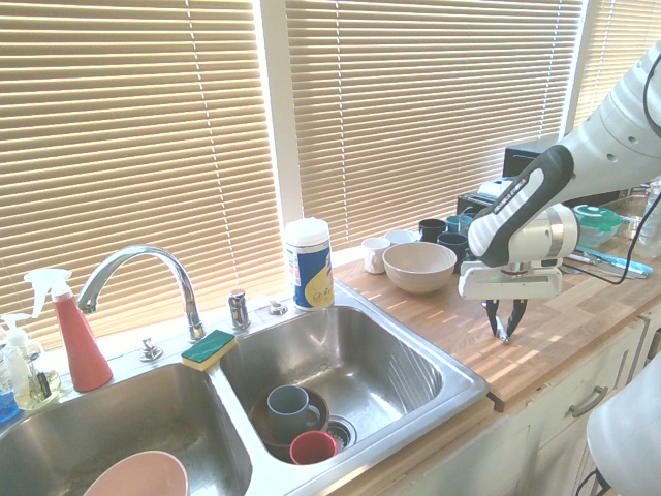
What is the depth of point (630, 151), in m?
0.47
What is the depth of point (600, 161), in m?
0.49
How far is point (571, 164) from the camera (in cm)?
51.4
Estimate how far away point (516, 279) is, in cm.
82.6
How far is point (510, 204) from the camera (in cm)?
60.8
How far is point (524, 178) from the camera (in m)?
0.58
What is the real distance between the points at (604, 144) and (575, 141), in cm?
3.9
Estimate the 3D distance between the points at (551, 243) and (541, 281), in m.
0.19
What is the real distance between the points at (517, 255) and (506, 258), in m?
0.02
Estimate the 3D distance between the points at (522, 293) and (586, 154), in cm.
39.9
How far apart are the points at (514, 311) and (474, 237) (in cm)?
27.7
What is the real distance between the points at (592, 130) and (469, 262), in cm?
37.8
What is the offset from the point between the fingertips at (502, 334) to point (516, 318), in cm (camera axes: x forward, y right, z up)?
-3.0, 1.8, 3.9
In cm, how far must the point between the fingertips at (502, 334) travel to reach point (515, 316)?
5.6
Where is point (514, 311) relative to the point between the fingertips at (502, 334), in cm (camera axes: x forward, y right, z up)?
-3.0, 1.4, 5.4
